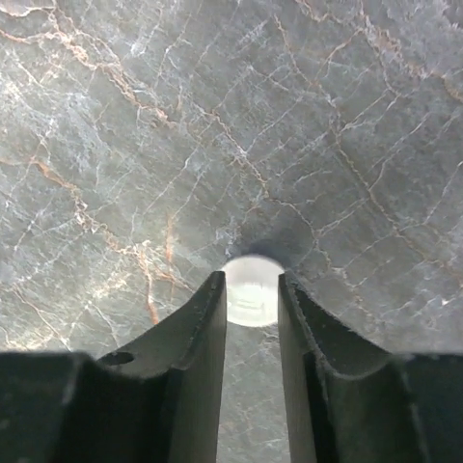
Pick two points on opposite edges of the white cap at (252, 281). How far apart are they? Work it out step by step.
Real size ≈ 3.3 cm
Endpoints: (252, 255), (252, 326)
Size in the image = 326 − 255 = 71 px
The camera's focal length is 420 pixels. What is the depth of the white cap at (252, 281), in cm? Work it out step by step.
Distance from the camera = focal length × real size ÷ size in the image = 420 × 3.3 ÷ 71 = 19.5 cm
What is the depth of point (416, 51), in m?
0.16
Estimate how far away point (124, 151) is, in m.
0.16
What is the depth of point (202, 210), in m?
0.17
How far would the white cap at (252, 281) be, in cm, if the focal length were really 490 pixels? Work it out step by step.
Distance from the camera = focal length × real size ÷ size in the image = 490 × 3.3 ÷ 71 = 22.8 cm
